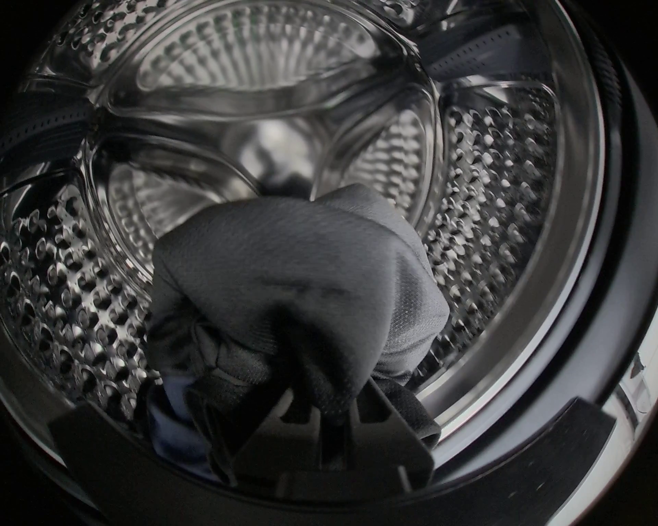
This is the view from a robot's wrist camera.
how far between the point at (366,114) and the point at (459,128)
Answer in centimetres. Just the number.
15.1
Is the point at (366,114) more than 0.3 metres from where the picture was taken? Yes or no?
no
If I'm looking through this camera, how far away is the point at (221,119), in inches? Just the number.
4.9
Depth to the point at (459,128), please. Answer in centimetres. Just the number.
18.5
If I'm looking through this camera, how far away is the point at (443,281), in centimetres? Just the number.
25.7
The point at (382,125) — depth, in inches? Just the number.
7.6
